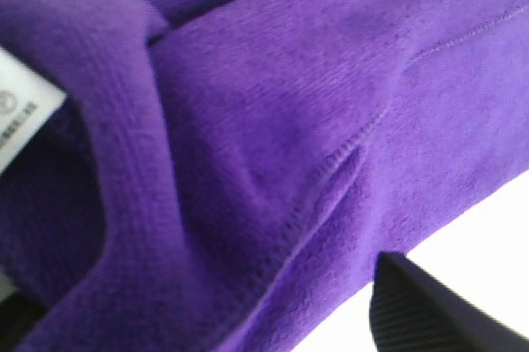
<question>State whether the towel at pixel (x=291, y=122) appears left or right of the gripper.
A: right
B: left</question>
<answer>A</answer>
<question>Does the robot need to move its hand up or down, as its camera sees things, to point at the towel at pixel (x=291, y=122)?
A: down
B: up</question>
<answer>B</answer>
